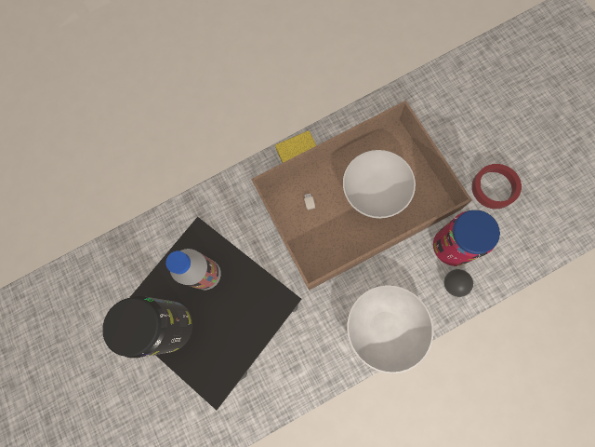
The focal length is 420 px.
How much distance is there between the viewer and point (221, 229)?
945 millimetres

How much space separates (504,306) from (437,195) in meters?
0.88

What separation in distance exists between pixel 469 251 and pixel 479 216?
69mm

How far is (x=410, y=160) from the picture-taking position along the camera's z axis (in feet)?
3.12

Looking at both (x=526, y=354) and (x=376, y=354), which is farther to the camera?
(x=526, y=354)

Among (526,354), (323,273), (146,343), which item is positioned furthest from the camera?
(526,354)

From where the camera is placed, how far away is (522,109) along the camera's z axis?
0.97 meters

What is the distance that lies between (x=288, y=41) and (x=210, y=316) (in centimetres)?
157.8

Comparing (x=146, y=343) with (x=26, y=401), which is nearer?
(x=146, y=343)

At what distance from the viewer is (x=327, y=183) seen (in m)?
0.95

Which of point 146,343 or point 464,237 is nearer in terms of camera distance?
point 146,343

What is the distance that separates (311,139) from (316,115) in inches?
35.50

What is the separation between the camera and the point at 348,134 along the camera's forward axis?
912mm

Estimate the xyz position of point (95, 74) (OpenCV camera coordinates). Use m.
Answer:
(-0.941, -0.695, 1.932)

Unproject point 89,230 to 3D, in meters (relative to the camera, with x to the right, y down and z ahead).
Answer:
(-0.876, 0.029, 1.749)

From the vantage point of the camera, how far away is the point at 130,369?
885 millimetres

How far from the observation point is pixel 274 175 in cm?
92.0

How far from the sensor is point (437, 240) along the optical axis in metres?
0.86

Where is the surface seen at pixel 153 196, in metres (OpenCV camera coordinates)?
(-0.612, -0.117, 1.767)

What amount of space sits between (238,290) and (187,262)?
0.483ft

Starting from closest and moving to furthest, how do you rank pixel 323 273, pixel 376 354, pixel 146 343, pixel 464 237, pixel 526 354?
pixel 146 343
pixel 464 237
pixel 376 354
pixel 323 273
pixel 526 354

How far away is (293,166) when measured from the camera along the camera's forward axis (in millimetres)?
924

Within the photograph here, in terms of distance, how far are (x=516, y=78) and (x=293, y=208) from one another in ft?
2.02
